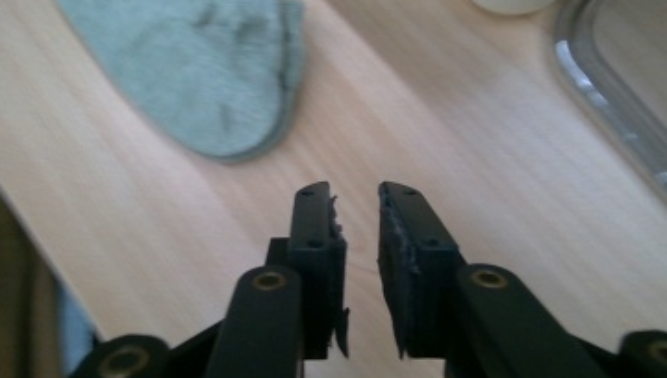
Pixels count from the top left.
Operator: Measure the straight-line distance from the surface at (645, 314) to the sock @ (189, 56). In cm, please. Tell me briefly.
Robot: Just about 21.4 cm.
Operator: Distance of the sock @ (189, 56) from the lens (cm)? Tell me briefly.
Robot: Around 18.0 cm.
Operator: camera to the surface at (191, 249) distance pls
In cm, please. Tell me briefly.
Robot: I'd estimate 17.7 cm.
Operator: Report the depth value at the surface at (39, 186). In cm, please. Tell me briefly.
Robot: Estimated at 18.8 cm.
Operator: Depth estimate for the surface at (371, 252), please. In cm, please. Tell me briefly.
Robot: Approximately 16.9 cm.
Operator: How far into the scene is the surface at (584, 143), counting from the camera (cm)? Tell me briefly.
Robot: I'd estimate 16.3 cm.
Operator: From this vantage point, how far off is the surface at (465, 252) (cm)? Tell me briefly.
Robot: Around 16.5 cm.
